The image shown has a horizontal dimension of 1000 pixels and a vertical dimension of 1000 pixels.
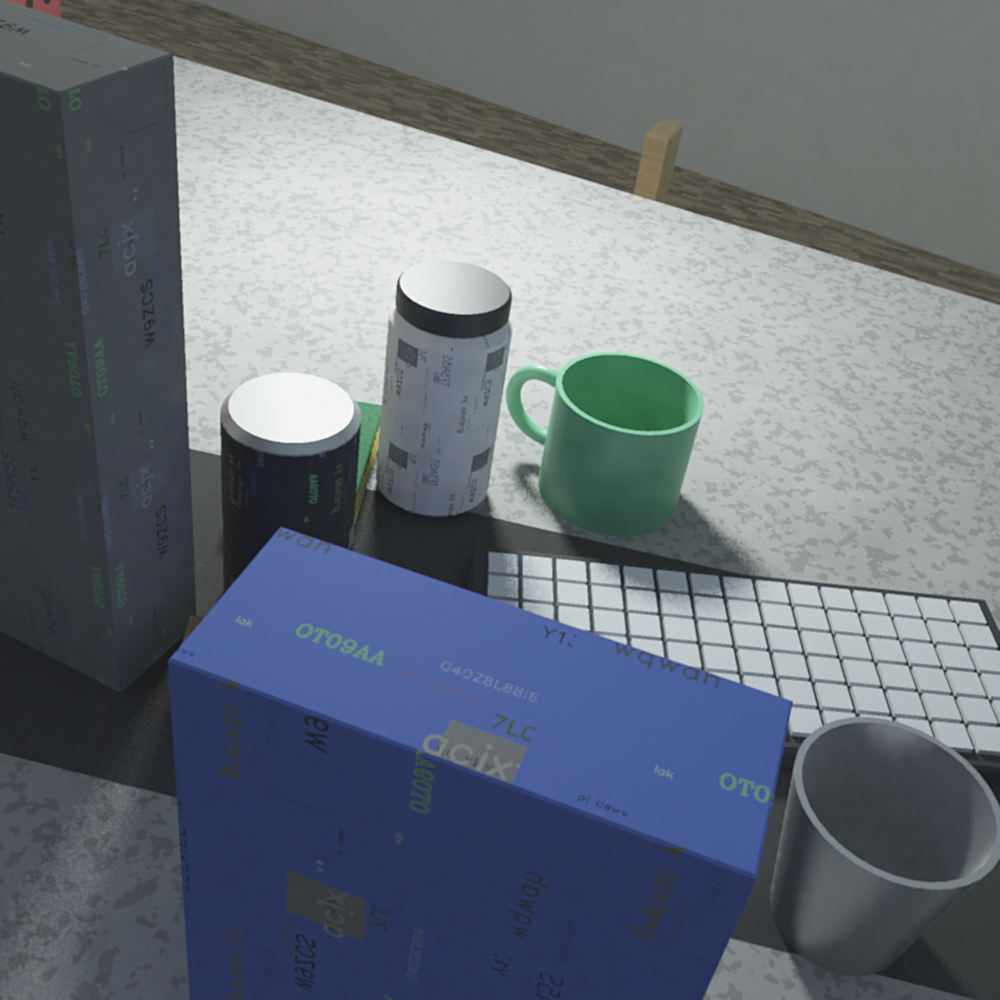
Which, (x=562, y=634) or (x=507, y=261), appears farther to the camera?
(x=507, y=261)

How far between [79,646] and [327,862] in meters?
0.269

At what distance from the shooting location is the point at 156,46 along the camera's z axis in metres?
3.624

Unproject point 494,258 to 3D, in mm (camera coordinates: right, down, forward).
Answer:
(-5, -200, 975)

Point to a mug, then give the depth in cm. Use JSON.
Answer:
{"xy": [605, 458], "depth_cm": 67.4}

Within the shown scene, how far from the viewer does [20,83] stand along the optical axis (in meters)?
0.391

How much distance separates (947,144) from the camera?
9.826 feet

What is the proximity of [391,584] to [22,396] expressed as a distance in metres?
0.222

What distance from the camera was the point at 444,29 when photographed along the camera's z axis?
3.578 m

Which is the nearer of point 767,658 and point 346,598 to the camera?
point 346,598

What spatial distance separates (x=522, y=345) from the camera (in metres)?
0.870

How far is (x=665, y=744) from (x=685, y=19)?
10.560ft

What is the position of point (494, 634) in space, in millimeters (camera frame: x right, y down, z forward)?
(-2, 38, 331)

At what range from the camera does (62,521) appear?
511 mm

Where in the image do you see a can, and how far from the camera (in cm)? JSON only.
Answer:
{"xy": [286, 465], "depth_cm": 53.6}

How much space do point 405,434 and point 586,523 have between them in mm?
125

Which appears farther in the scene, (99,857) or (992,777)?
(992,777)

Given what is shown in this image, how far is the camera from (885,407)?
867mm

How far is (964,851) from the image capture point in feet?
1.573
